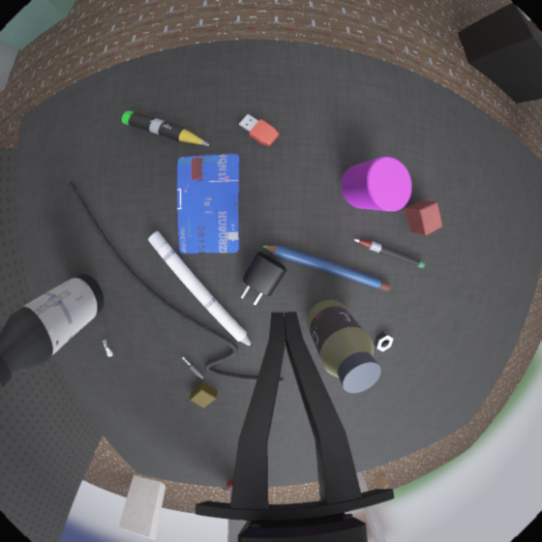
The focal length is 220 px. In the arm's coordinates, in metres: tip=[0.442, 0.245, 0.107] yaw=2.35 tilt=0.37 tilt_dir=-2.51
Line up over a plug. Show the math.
Plug: pixel (263, 275)
Spot straight below the gripper: (276, 288)
Error right in the picture ≈ -0.012 m
Error up in the picture ≈ 0.020 m
Picture right, in the arm's axes = (cos(yaw), sin(yaw)) = (cos(2.35), sin(2.35)) = (-0.703, 0.711)
Picture up, in the arm's axes = (-sin(yaw), cos(yaw)) = (-0.711, -0.703)
Move = error right * picture right + error up * picture up = -0.012 * (-0.703, 0.711) + 0.020 * (-0.711, -0.703) = (-0.006, -0.023) m
Target = tip + move = (0.442, 0.245) + (-0.006, -0.023) = (0.436, 0.222) m
Length of the move = sqrt((-0.006)^2 + (-0.023)^2) = 0.024 m
Already lined up (within 0.02 m)? 0.024 >= 0.02, so no
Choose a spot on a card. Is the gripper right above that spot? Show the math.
Card: pixel (208, 203)
Spot straight below the gripper: (276, 288)
Error right in the picture ≈ -0.058 m
Error up in the picture ≈ 0.080 m
Picture right, in the arm's axes = (cos(yaw), sin(yaw)) = (cos(2.35), sin(2.35)) = (-0.703, 0.711)
Picture up, in the arm's axes = (-sin(yaw), cos(yaw)) = (-0.711, -0.703)
Move = error right * picture right + error up * picture up = -0.058 * (-0.703, 0.711) + 0.080 * (-0.711, -0.703) = (-0.016, -0.097) m
Target = tip + move = (0.442, 0.245) + (-0.016, -0.097) = (0.426, 0.148) m
Length of the move = sqrt((-0.016)^2 + (-0.097)^2) = 0.098 m
Lined up (within 0.02 m)? 0.098 >= 0.02, so no
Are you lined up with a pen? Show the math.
Pen: pixel (327, 266)
Spot straight below the gripper: (276, 288)
Error right in the picture ≈ 0.046 m
Error up in the picture ≈ 0.022 m
Picture right, in the arm's axes = (cos(yaw), sin(yaw)) = (cos(2.35), sin(2.35)) = (-0.703, 0.711)
Picture up, in the arm's axes = (-sin(yaw), cos(yaw)) = (-0.711, -0.703)
Move = error right * picture right + error up * picture up = 0.046 * (-0.703, 0.711) + 0.022 * (-0.711, -0.703) = (-0.048, 0.017) m
Target = tip + move = (0.442, 0.245) + (-0.048, 0.017) = (0.394, 0.262) m
Length of the move = sqrt((-0.048)^2 + 0.017^2) = 0.051 m
Lined up (within 0.02 m)? 0.051 >= 0.02, so no
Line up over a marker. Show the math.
Marker: pixel (197, 287)
Spot straight below the gripper: (276, 288)
Error right in the picture ≈ -0.071 m
Error up in the picture ≈ 0.007 m
Picture right, in the arm's axes = (cos(yaw), sin(yaw)) = (cos(2.35), sin(2.35)) = (-0.703, 0.711)
Picture up, in the arm's axes = (-sin(yaw), cos(yaw)) = (-0.711, -0.703)
Move = error right * picture right + error up * picture up = -0.071 * (-0.703, 0.711) + 0.007 * (-0.711, -0.703) = (0.045, -0.055) m
Target = tip + move = (0.442, 0.245) + (0.045, -0.055) = (0.487, 0.190) m
Length of the move = sqrt(0.045^2 + (-0.055)^2) = 0.071 m
Already lined up (within 0.02 m)? 0.071 >= 0.02, so no
